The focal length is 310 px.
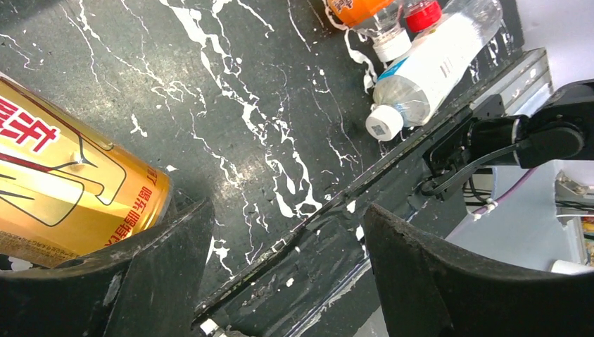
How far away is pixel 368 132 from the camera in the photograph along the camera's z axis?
12.41 inches

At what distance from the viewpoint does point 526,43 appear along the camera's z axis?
1.713 ft

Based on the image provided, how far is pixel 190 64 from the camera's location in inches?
8.57

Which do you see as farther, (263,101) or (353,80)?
(353,80)

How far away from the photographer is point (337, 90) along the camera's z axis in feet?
0.96

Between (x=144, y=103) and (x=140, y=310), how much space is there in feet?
0.52

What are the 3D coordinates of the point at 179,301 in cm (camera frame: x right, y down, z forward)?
(-4.1, 4.7, 10.6)

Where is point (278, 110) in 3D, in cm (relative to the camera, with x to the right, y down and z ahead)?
(-1.6, -4.9, 25.8)

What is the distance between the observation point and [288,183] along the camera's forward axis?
26.3 centimetres

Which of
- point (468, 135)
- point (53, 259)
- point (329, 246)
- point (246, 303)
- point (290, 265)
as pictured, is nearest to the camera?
point (53, 259)

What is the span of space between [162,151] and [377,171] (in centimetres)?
21.5

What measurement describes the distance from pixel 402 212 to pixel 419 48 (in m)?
0.17

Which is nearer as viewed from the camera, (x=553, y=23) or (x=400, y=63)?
(x=400, y=63)

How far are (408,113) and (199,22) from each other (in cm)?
19.3

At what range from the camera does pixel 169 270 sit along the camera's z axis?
98mm

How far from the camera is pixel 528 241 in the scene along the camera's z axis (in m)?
0.53

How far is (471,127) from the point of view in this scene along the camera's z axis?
0.40 meters

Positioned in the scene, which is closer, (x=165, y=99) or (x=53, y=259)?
(x=53, y=259)

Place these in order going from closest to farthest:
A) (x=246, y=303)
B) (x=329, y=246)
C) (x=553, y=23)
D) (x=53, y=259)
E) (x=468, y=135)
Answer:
(x=53, y=259) < (x=246, y=303) < (x=329, y=246) < (x=468, y=135) < (x=553, y=23)

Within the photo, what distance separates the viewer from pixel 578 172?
0.58 meters

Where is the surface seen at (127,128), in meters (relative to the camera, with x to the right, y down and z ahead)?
(-0.110, -0.026, 0.196)

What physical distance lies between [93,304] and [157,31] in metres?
0.20

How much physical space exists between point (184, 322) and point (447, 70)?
29.0 cm
